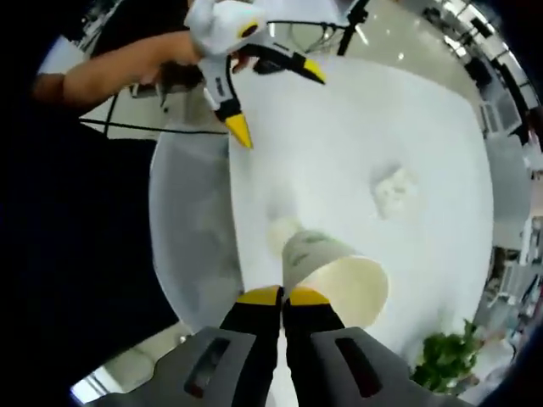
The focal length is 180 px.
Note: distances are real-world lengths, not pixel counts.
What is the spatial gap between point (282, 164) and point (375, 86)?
0.397 meters

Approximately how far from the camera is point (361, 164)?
40.2 cm

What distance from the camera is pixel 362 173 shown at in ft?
1.319

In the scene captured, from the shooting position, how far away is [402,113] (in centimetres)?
40.4

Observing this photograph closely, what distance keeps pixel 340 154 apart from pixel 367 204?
13.8 cm

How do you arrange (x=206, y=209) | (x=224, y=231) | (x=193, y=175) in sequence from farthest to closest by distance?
1. (x=224, y=231)
2. (x=206, y=209)
3. (x=193, y=175)

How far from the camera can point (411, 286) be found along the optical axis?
400 mm

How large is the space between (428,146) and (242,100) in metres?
0.576

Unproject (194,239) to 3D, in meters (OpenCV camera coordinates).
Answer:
(-0.172, 0.067, 0.329)

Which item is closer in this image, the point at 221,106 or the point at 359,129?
the point at 221,106

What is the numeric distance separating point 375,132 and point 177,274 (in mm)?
569

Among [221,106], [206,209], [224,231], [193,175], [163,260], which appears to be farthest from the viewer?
[224,231]

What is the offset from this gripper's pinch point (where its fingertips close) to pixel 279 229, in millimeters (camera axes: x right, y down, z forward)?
(-12, -15, 182)

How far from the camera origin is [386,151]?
40.3cm

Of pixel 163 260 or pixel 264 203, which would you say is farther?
pixel 264 203

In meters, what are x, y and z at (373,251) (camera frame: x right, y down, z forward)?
(0.236, 0.115, 0.400)

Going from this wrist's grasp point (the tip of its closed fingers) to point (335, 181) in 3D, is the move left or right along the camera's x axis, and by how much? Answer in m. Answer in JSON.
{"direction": "right", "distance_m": 0.117}

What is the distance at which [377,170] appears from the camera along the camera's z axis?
0.402 m

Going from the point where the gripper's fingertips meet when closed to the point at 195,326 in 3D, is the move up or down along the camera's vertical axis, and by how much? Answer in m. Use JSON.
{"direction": "down", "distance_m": 0.190}

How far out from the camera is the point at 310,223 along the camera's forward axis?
0.400 metres

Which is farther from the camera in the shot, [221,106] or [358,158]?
[358,158]

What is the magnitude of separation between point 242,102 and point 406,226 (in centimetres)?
55.2

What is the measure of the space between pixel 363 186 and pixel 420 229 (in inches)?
9.24

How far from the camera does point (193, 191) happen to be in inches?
12.81

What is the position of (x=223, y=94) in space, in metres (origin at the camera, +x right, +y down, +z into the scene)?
(-0.066, -0.131, 0.173)

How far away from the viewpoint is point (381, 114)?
40.4cm

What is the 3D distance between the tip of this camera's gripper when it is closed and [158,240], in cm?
26.6
